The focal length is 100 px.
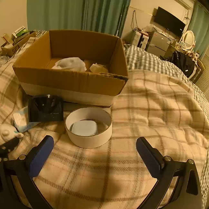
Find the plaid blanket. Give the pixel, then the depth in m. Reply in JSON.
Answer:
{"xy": [151, 104], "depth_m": 0.230}

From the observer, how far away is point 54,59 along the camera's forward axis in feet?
0.928

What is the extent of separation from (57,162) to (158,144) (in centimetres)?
16.2

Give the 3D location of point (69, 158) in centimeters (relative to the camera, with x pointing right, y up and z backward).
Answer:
(-5.0, -7.9, -12.2)

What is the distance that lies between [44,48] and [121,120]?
0.288 meters

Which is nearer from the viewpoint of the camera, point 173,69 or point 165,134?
point 165,134

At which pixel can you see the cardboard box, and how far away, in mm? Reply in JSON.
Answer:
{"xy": [71, 80], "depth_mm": 149}

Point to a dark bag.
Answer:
[182, 61]

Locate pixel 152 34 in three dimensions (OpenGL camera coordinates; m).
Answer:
(0.942, 1.327, -1.371)

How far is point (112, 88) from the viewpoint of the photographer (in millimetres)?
168

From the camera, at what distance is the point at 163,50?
1514 mm

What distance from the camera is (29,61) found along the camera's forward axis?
16.3cm

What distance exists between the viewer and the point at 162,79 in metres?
0.273

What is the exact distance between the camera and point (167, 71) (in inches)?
12.73

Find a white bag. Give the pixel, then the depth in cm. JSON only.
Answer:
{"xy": [69, 64], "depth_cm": 20.7}

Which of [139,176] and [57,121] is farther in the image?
[57,121]

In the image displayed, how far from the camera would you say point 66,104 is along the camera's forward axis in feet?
0.691

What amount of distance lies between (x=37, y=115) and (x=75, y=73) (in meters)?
0.102

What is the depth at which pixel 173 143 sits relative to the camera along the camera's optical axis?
141 mm

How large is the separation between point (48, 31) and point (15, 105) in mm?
232

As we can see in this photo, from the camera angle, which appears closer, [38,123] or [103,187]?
[103,187]

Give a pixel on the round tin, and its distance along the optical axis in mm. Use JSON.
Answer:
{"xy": [89, 127], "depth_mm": 172}
